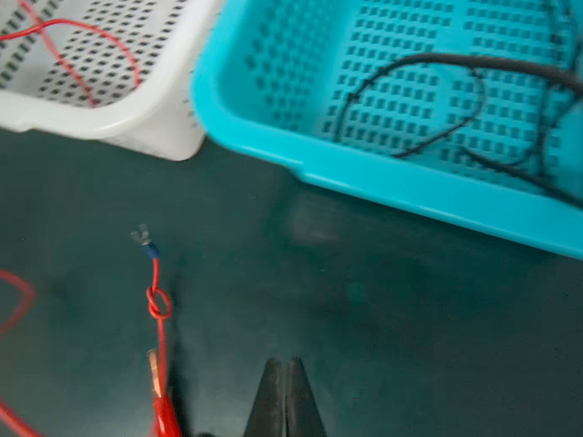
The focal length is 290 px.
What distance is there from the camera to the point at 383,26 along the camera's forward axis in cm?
26.2

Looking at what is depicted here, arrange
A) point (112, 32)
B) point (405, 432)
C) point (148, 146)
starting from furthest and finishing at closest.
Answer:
point (112, 32), point (148, 146), point (405, 432)

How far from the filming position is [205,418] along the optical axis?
181 mm

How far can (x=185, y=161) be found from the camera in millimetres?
237

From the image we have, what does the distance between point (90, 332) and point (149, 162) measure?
0.13 metres

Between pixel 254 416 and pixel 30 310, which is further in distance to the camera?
pixel 30 310

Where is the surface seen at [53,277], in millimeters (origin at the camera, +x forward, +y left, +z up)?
(215, 185, -43)

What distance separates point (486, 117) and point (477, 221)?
170 mm

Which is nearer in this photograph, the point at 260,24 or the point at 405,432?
the point at 260,24

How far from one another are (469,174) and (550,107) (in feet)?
0.28

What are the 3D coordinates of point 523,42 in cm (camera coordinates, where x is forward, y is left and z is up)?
(24.3, -19.3, 13.8)

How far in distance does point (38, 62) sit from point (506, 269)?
17.07 inches

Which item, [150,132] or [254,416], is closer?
[254,416]

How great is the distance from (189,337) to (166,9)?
29.6 centimetres

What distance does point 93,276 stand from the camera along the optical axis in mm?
213

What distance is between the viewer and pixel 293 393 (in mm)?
74

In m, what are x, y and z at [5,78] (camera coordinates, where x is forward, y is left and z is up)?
(0.253, 0.266, 0.122)

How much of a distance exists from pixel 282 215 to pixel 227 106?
0.10m

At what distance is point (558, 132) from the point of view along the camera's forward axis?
21.8 centimetres

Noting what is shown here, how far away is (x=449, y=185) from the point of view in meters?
0.10

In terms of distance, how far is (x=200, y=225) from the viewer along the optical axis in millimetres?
219

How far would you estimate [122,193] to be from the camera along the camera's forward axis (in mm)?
232

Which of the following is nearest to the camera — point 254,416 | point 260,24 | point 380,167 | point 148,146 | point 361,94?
point 254,416
